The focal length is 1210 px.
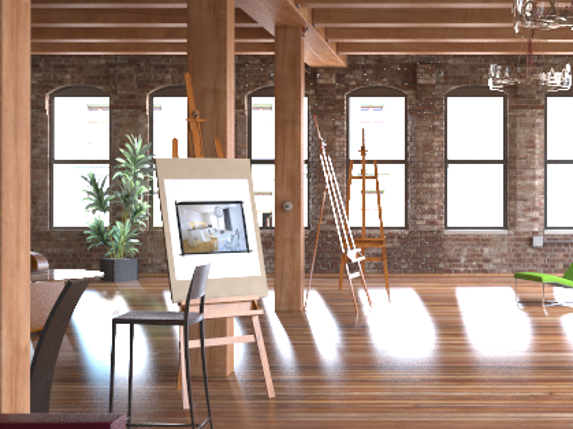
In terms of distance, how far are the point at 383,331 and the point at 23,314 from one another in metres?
6.99

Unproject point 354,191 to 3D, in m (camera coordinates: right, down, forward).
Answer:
(1.02, -0.34, 18.12)

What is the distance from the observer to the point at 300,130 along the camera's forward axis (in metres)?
13.2

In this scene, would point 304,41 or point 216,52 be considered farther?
point 304,41

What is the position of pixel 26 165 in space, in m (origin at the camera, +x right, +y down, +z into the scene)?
(-0.97, -0.18, 4.71)

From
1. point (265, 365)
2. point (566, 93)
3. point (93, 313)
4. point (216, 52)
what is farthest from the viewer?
point (566, 93)

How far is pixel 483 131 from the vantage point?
17.9 meters

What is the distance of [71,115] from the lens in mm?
18688

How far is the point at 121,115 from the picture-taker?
725 inches

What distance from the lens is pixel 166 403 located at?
7874 millimetres

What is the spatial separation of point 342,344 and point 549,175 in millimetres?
8190

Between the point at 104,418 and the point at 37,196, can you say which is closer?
the point at 104,418

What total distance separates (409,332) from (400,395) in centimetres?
331

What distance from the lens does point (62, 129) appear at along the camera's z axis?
61.4 feet

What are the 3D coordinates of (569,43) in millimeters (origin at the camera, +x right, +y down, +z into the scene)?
(3720, -2265, 15623)

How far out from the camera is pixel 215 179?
320 inches

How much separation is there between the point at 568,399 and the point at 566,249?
10.2 m

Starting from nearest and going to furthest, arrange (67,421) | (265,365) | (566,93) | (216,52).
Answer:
1. (67,421)
2. (265,365)
3. (216,52)
4. (566,93)

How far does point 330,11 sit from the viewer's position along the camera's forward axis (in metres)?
13.1

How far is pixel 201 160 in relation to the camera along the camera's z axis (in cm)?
811

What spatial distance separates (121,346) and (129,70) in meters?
8.21

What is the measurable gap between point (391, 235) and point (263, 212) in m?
1.97

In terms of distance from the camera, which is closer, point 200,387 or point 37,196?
point 200,387
